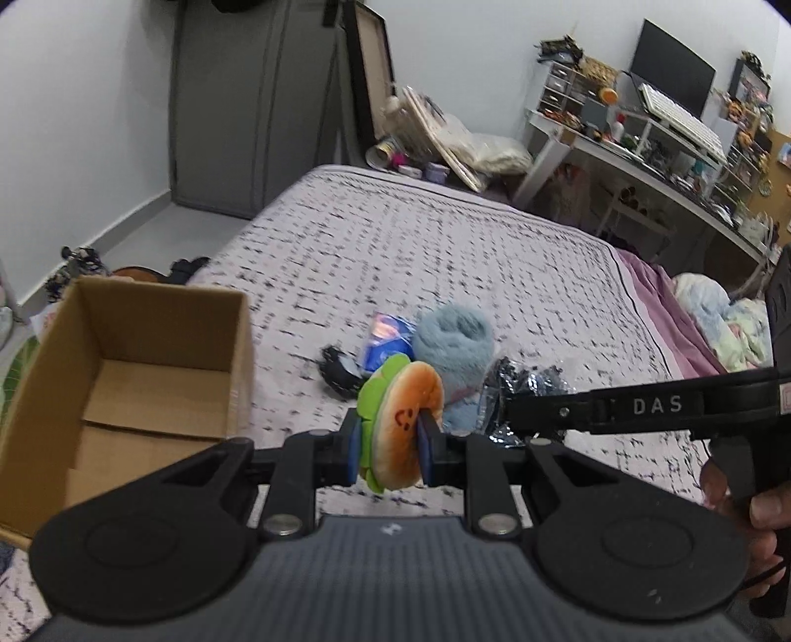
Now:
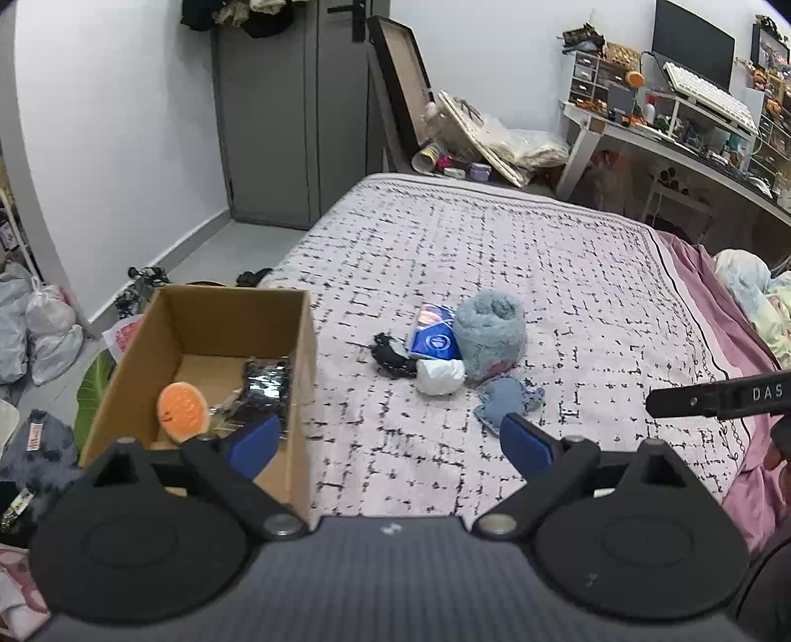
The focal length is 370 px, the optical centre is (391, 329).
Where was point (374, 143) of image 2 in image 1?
[329, 133]
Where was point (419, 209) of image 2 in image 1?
[373, 206]
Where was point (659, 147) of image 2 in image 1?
[627, 166]
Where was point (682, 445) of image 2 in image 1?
[651, 475]
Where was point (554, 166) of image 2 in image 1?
[514, 174]
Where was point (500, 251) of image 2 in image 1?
[458, 258]
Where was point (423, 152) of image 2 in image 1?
[379, 146]
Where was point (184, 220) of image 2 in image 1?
[123, 199]
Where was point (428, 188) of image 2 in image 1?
[383, 185]
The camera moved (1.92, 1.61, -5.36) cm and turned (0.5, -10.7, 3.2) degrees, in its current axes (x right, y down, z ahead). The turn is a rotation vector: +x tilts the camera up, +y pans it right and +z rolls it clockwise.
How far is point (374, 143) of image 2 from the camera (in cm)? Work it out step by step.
Match in image 1: (329, 133)
Lens distortion: too large to triangulate
Estimated depth ~ 127.9 cm
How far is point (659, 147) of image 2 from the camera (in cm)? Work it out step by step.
Match in image 1: (627, 166)
Lens distortion: too large to triangulate
Estimated depth ~ 62.2 cm
